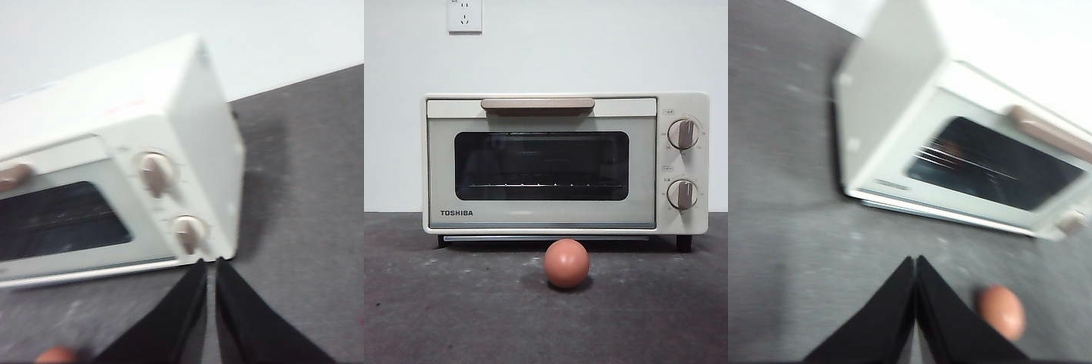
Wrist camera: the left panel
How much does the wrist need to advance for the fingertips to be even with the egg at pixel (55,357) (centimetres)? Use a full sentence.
Ignoring sideways offset, the egg at pixel (55,357) is ahead of the fingertips along the approach axis by 14.6 cm.
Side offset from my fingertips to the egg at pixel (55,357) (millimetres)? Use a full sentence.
Measured left/right from the fingertips, the egg at pixel (55,357) sits 146 mm left.
